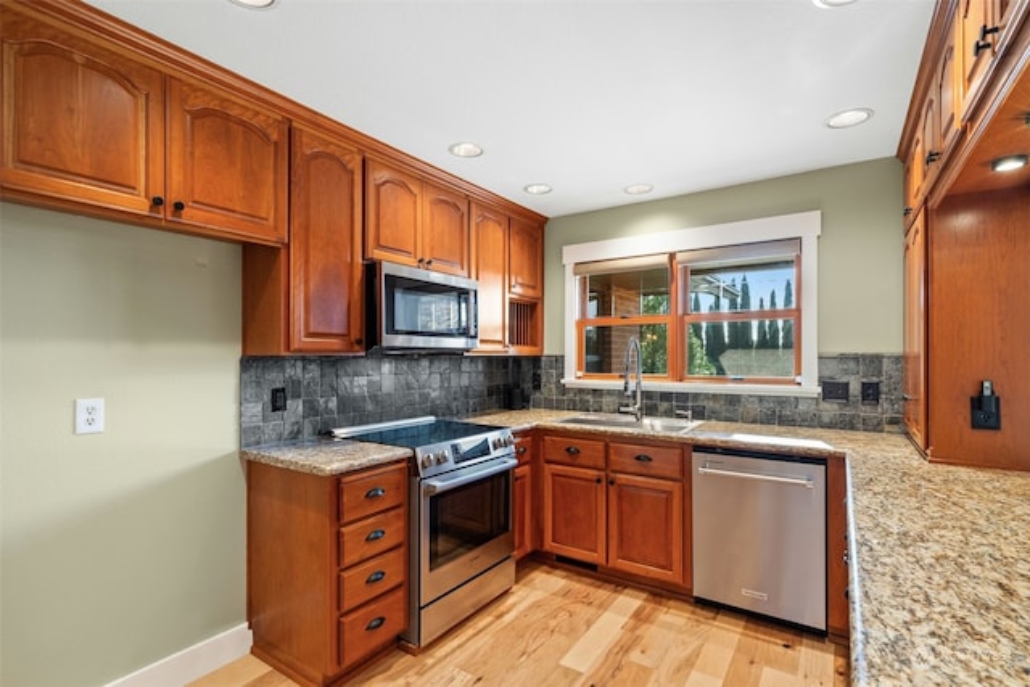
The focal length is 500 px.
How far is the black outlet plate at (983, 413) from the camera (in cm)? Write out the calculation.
Edge pixels: (984, 395), (984, 430)
Physical span ≈ 12.8 cm
Span in the image = 430 - 395 = 35 px
Distance = focal length × physical span / span in the image = 500 × 12.8 / 35 = 182.9 cm
